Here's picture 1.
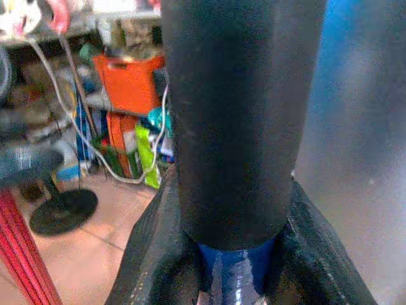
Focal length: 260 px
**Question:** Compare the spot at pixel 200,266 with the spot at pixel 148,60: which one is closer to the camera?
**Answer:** The spot at pixel 200,266.

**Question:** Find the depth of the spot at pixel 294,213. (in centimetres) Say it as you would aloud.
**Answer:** Six centimetres.

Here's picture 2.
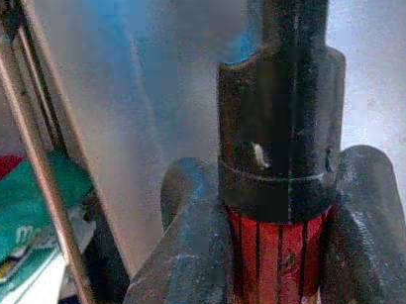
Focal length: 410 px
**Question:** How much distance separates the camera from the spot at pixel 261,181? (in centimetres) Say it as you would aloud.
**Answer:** Seven centimetres.

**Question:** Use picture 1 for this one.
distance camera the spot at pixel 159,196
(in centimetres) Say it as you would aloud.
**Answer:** Seven centimetres.

